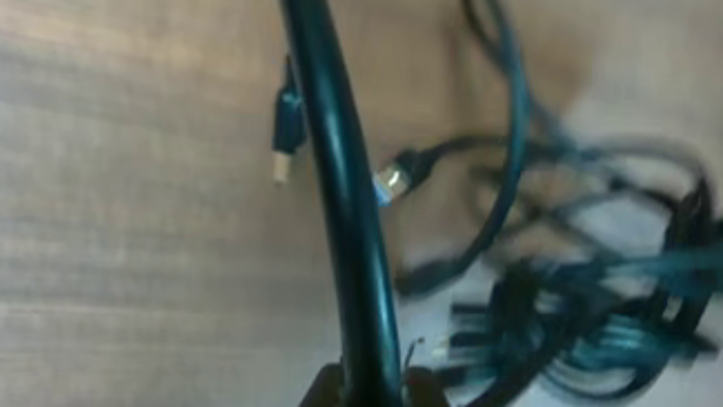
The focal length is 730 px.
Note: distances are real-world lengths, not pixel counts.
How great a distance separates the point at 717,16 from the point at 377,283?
0.406 m

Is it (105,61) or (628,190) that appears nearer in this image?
(105,61)

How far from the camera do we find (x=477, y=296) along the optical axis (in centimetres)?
33.9

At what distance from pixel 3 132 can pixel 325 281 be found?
0.436 ft

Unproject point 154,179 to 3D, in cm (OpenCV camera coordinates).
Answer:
(-7.5, -0.9, 26.6)

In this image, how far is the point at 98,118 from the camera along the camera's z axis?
255mm

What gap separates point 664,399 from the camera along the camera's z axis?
1.337 ft

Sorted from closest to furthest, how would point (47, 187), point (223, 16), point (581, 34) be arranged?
point (47, 187), point (223, 16), point (581, 34)

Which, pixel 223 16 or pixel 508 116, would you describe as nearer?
pixel 223 16

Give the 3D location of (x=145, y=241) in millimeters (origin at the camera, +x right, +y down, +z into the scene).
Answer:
(-78, 13, 266)

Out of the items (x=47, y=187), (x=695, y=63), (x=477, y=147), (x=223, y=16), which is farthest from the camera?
(x=695, y=63)

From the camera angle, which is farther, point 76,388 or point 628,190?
point 628,190

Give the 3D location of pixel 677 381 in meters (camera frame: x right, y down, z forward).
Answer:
(0.179, 0.100, 0.412)

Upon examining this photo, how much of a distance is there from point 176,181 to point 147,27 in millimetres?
57

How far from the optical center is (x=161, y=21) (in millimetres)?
263

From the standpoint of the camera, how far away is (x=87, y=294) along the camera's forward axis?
258mm

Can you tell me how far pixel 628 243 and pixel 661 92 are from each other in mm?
87

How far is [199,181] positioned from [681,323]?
20.9 cm

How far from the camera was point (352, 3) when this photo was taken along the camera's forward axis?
29.9cm

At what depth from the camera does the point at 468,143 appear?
0.332 meters

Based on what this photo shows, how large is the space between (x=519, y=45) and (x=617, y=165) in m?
0.090

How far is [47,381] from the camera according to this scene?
0.833 feet

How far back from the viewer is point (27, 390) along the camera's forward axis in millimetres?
251
